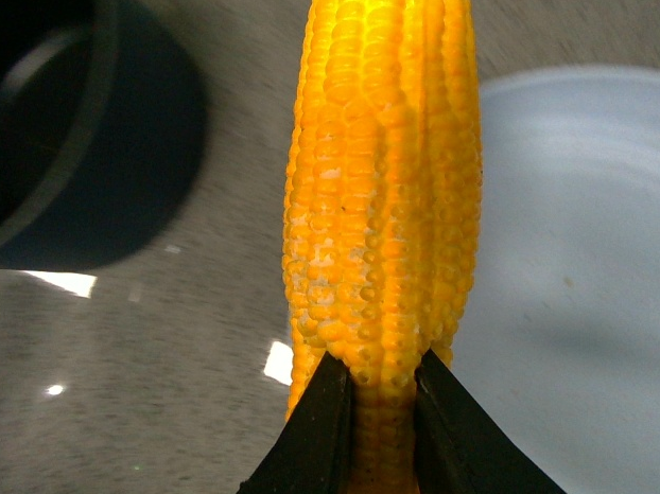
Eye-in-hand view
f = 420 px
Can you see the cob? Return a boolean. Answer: True
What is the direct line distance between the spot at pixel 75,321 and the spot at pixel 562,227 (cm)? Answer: 26.9 centimeters
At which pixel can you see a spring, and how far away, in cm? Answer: No spring in view
